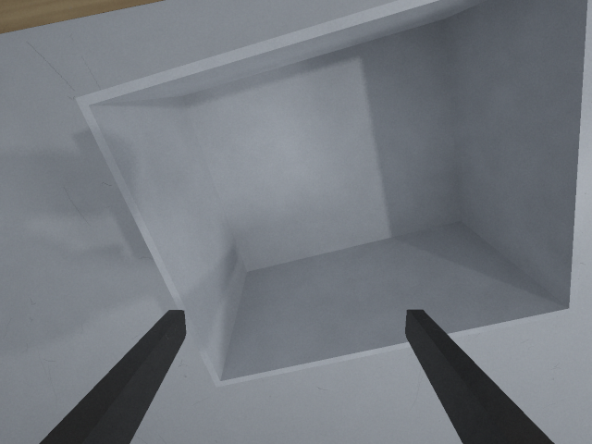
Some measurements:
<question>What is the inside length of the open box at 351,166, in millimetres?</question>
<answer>186</answer>
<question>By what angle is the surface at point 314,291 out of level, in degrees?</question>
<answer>90</answer>
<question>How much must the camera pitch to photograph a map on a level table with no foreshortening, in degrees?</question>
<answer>22</answer>
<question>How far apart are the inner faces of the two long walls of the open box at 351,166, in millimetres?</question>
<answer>150</answer>
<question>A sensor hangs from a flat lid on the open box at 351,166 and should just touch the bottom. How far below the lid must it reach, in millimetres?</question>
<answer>117</answer>
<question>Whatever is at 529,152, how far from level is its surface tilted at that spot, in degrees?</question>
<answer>90</answer>
